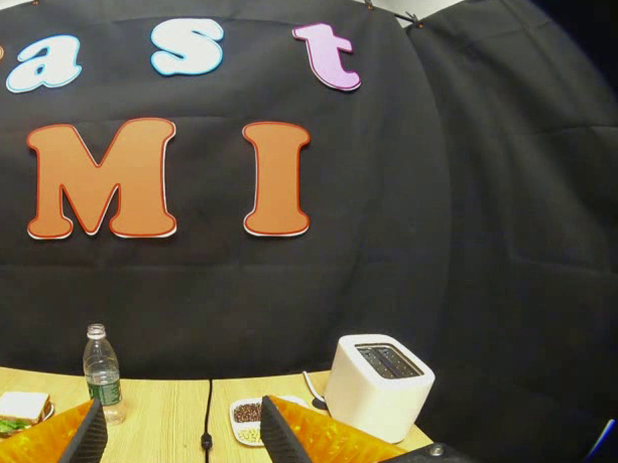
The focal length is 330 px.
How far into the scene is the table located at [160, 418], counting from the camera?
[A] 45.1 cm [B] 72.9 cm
[A]
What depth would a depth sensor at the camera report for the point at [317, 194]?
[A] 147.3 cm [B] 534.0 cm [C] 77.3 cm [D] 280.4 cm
[C]
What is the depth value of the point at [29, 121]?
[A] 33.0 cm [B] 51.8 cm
[B]
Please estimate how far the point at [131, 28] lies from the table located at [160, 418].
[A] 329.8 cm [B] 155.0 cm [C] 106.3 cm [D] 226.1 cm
[C]
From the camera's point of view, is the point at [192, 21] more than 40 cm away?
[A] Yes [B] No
[A]
